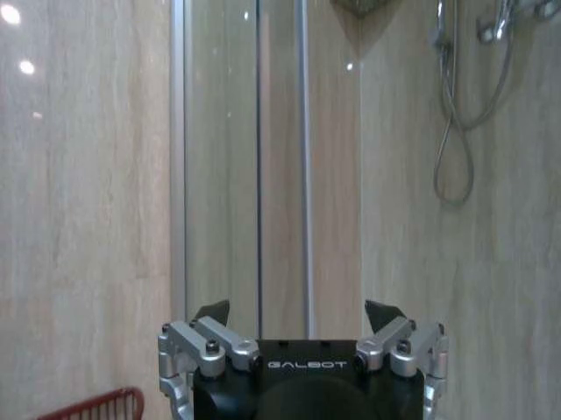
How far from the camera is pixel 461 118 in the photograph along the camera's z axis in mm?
1005

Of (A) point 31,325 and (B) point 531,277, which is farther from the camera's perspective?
(B) point 531,277

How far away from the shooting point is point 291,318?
106.6 cm

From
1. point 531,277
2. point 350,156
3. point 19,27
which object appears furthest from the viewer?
point 350,156

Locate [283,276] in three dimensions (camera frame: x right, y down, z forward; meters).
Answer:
(0.005, 0.177, 1.044)

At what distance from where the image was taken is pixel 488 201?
941mm

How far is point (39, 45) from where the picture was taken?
62.8 centimetres

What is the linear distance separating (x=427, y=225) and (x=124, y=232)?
1025mm

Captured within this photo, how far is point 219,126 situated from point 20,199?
19.34 inches

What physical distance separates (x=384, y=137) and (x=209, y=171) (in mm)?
778

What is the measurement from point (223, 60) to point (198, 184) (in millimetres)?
310

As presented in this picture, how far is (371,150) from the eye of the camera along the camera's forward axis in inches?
50.38

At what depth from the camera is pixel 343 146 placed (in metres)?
1.251

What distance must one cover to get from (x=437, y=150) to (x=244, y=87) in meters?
0.730

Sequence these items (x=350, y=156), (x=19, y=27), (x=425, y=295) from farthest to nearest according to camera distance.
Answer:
(x=350, y=156) → (x=425, y=295) → (x=19, y=27)

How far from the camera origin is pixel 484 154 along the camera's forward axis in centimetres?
95.4

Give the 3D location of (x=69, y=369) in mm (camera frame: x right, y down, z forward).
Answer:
(-490, 273, 653)

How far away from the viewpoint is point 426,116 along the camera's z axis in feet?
3.611

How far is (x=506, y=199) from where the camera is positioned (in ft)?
2.969

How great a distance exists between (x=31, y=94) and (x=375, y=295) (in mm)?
1232

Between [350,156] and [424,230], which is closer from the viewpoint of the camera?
[424,230]

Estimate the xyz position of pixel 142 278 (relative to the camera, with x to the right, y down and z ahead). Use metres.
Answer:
(-0.367, 0.131, 0.747)

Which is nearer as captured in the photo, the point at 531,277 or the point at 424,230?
the point at 531,277
